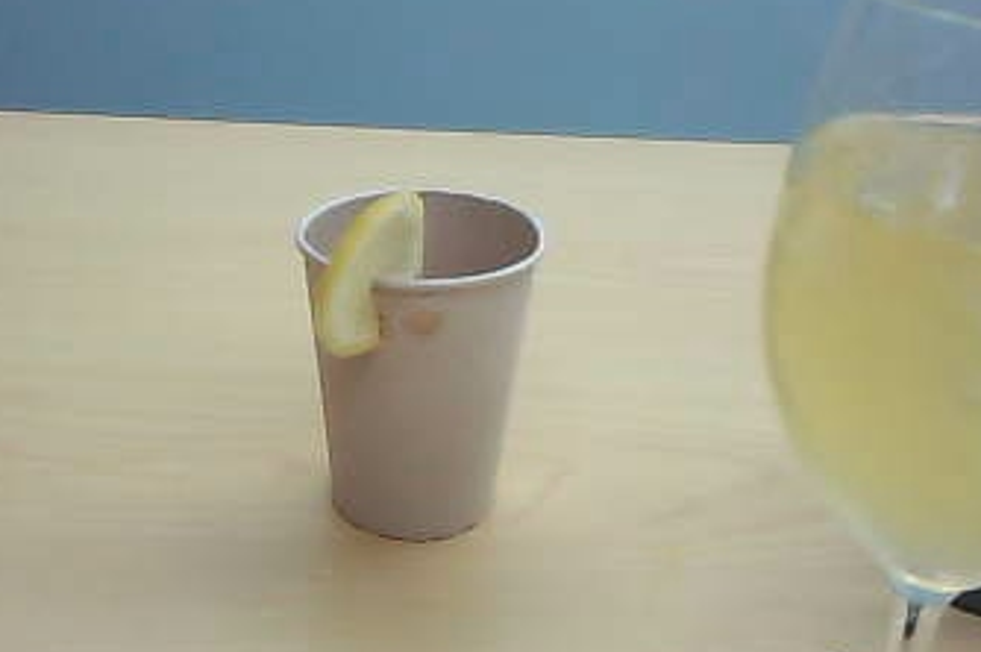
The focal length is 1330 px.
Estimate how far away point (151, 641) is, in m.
0.37
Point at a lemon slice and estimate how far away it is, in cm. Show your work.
Pixel: (380, 245)
Edge pixels: (324, 346), (415, 195)
Apparent span = √((415 - 324)² + (346 - 195)²) = 176 px
True span ≈ 4.8 cm
Distance from the camera = focal length · true span / apparent span = 1330 · 4.8 / 176 = 36.3 cm
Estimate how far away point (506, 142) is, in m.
0.79
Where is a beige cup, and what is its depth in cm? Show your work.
Pixel: (412, 406)
Edge pixels: (383, 532), (451, 192)
Apparent span = √((451 - 383)² + (532 - 192)²) = 347 px
True span ≈ 11.1 cm
Distance from the camera = focal length · true span / apparent span = 1330 · 11.1 / 347 = 42.5 cm
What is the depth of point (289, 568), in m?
0.40
